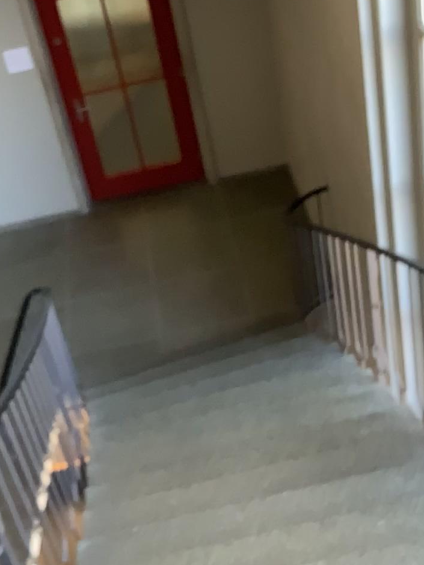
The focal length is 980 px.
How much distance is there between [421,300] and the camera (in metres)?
4.56

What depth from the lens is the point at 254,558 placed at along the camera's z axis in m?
3.54

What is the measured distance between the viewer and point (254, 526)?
150 inches

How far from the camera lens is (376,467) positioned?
4125 millimetres

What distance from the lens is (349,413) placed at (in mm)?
4863

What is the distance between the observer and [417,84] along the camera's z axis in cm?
470

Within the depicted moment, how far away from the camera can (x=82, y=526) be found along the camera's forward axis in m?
4.09
